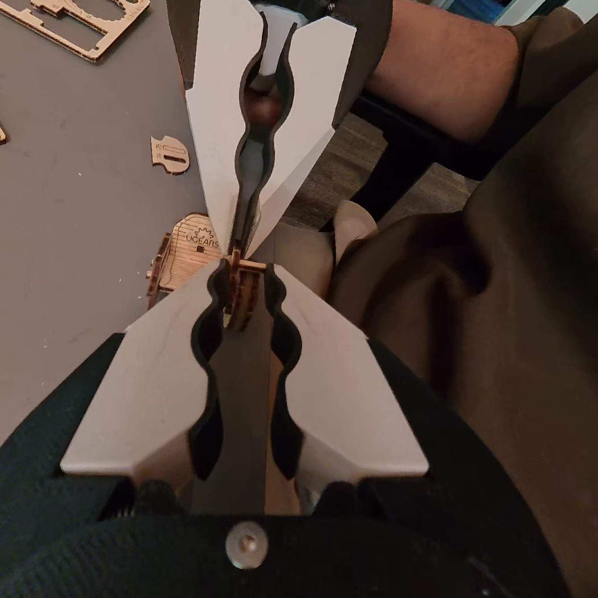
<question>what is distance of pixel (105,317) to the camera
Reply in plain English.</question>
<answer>Roughly 5.7 in.</answer>
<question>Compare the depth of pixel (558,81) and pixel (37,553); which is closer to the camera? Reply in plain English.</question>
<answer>Pixel (37,553) sits closer.</answer>
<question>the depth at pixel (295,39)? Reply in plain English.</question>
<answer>Around 5.6 in.</answer>
